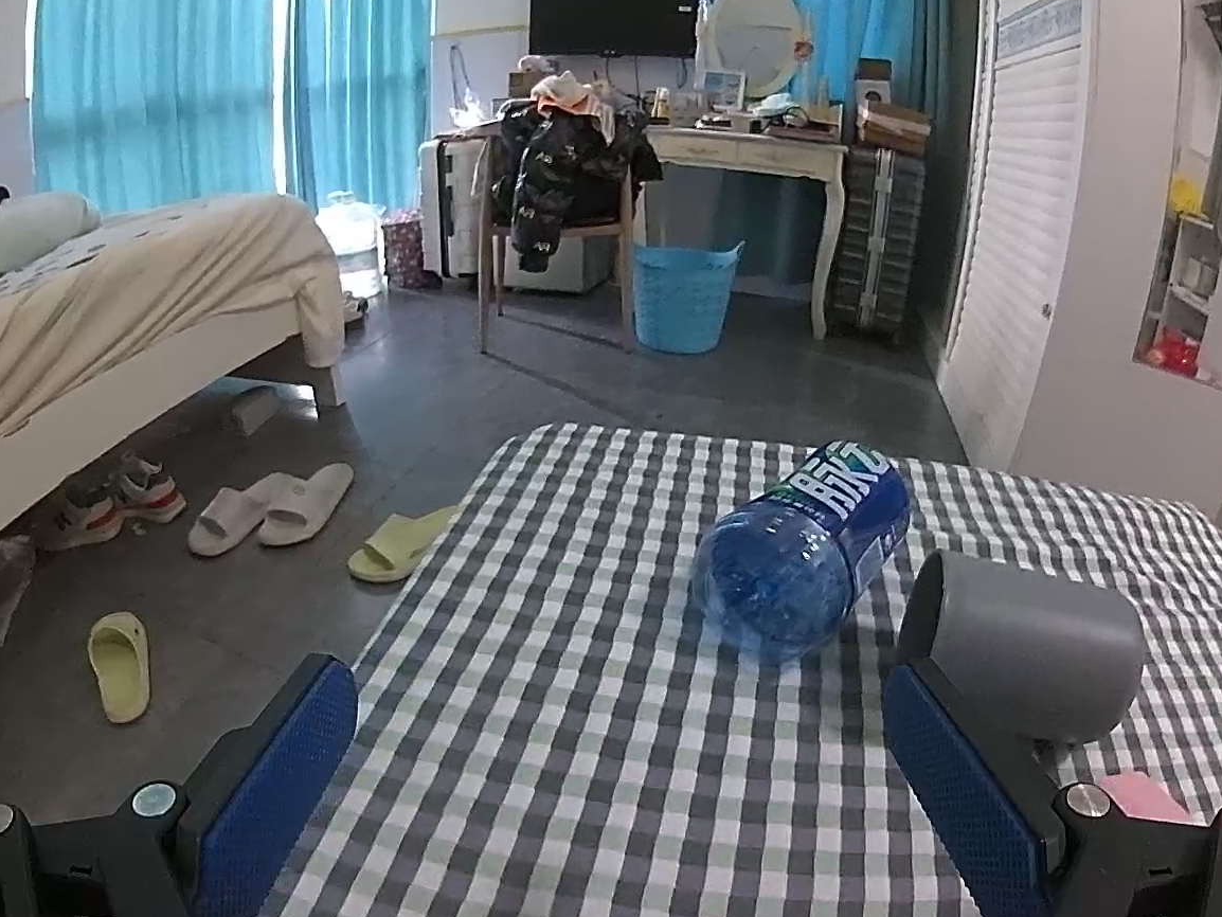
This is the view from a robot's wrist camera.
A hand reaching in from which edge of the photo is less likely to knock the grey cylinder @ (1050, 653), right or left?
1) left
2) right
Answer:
1
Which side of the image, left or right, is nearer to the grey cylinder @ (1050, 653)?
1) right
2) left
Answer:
1
